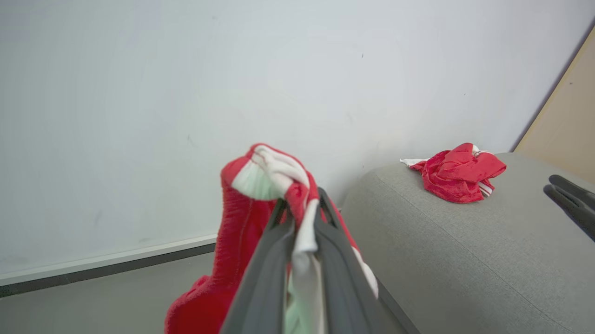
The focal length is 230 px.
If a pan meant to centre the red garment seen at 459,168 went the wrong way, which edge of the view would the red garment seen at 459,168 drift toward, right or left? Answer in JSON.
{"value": "right"}
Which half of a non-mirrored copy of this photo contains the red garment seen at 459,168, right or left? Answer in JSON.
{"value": "right"}
